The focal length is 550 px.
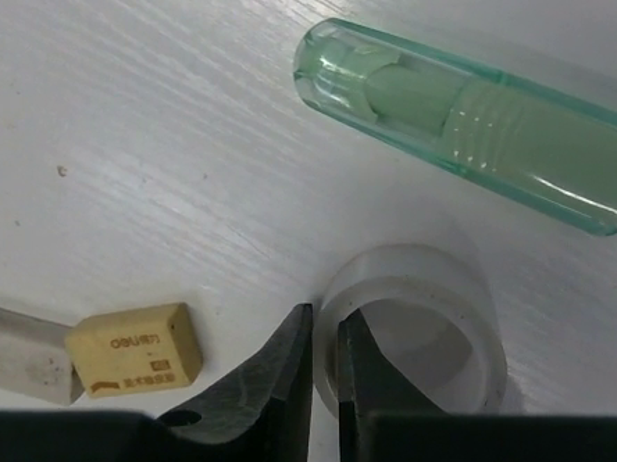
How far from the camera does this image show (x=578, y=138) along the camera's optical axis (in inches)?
4.56

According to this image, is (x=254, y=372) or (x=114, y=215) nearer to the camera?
(x=254, y=372)

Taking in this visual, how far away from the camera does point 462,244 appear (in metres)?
0.139

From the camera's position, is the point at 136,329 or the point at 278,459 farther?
the point at 136,329

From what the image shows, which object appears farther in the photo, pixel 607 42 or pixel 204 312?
pixel 204 312

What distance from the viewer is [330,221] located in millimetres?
143

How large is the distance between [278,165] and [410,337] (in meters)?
0.058

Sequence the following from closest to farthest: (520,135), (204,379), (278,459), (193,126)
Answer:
(278,459) → (520,135) → (193,126) → (204,379)

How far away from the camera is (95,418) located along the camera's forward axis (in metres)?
0.035

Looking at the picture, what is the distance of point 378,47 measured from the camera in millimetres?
121

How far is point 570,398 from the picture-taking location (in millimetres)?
148

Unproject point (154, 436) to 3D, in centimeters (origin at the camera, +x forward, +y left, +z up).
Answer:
(4.0, 1.1, -1.5)

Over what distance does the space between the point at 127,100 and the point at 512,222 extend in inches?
4.02

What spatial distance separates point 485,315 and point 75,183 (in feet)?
0.376

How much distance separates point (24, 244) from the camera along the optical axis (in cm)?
16.1

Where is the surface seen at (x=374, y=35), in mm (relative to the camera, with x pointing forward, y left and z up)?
(122, -15, 44)

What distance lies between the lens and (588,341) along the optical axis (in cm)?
14.2

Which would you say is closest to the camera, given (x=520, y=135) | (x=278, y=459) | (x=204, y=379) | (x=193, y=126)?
(x=278, y=459)

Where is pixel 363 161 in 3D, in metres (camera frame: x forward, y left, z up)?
(0.136, -0.014, 0.017)

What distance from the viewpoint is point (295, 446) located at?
0.343 ft

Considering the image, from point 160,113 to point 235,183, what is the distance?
2.6 centimetres

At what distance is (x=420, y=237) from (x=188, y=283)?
66mm

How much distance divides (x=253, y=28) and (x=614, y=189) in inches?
3.57
